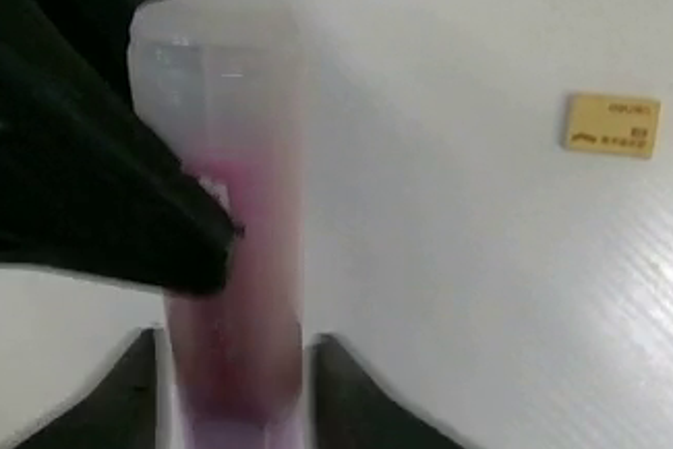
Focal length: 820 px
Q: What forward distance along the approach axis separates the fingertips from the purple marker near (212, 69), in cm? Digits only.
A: 0.5
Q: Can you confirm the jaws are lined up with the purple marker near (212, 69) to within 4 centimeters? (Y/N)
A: N
